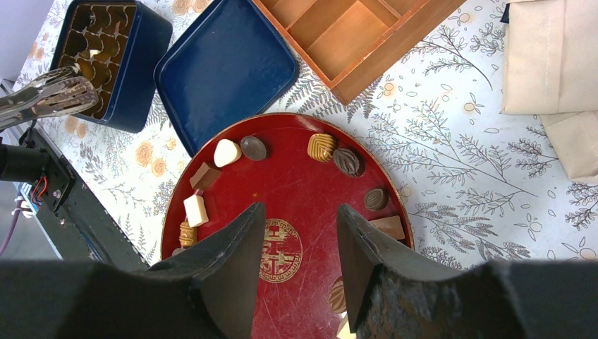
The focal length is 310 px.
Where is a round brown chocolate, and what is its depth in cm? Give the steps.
Location: (254, 150)
Edges: (243, 138), (264, 159)
Size in pixels = sqrt((264 - 243)^2 + (159 - 138)^2) = 30 px
True size: about 3.5 cm
Depth = focal length * true size / size in pixels = 310 * 3.5 / 30 = 36.2 cm
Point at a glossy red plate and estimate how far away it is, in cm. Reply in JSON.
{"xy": [302, 187], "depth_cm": 33.5}
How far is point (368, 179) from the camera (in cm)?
30.5
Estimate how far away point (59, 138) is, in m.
0.561
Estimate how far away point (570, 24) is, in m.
0.223
